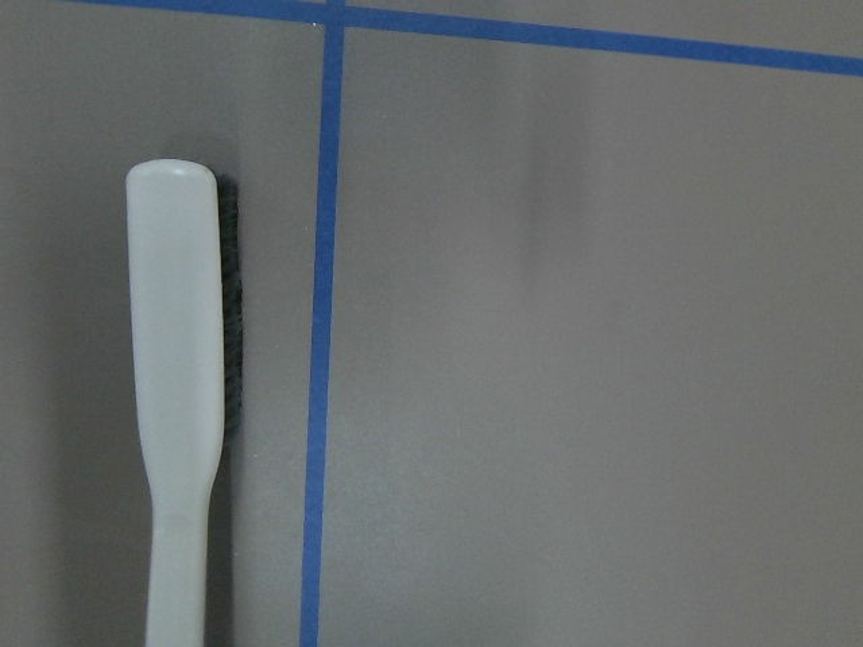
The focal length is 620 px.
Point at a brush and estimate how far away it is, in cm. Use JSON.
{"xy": [184, 259], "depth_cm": 28.3}
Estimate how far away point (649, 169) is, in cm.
33.7
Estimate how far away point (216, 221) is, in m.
0.289
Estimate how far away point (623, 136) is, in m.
0.334
